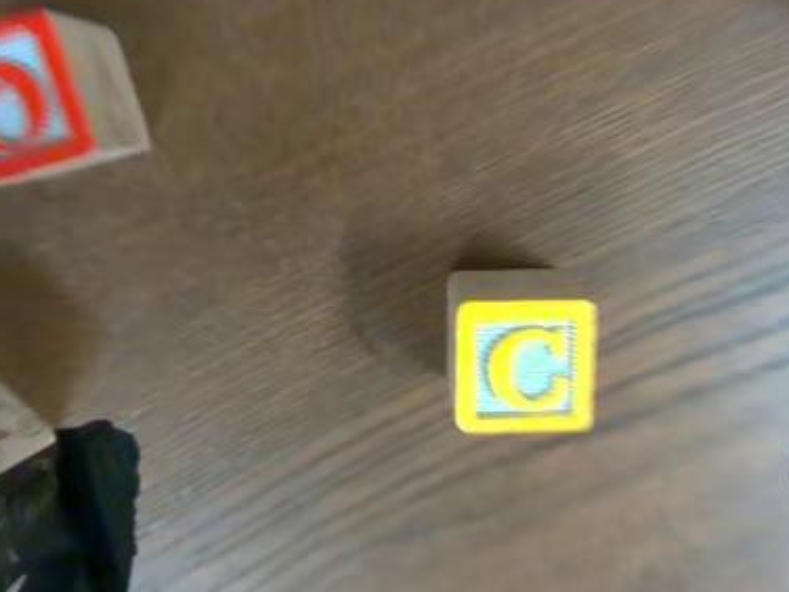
Query: Horizontally in the image, which side of the gripper is the block near (26, 89) on?
A. right B. left
Result: B.
Query: If the gripper moves 15 cm forward, will its fingertips overshoot the block near (26, 89)?
A. No B. Yes
Result: B.
Query: The gripper should line up with the block near (26, 89). Does that mean moving down or up in the image?
A. down B. up
Result: B.
